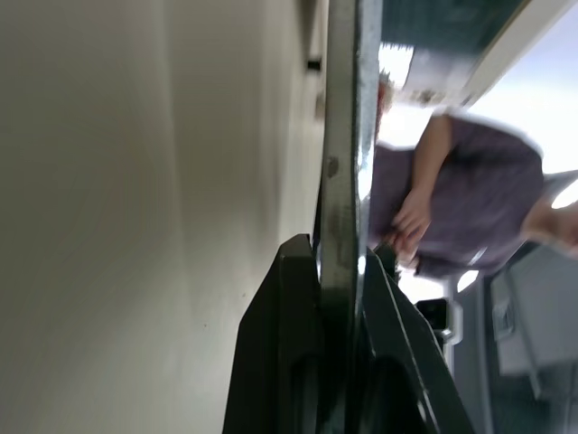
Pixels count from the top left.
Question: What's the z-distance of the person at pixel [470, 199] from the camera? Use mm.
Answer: Approximately 960 millimetres.

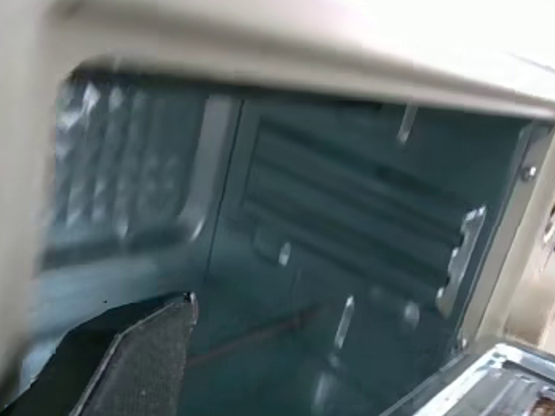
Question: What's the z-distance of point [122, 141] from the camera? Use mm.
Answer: Approximately 349 millimetres.

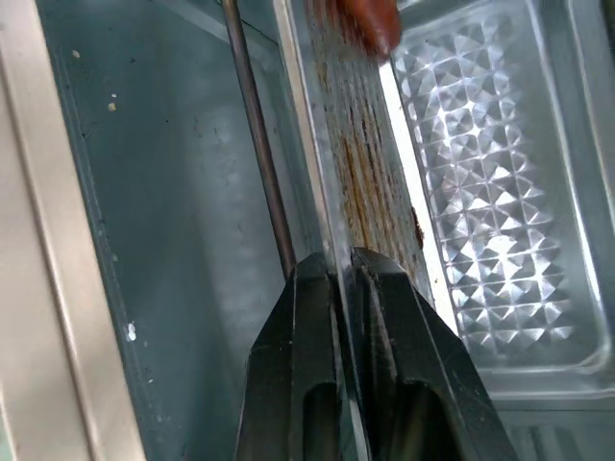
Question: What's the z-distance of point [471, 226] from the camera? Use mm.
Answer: Approximately 255 millimetres.

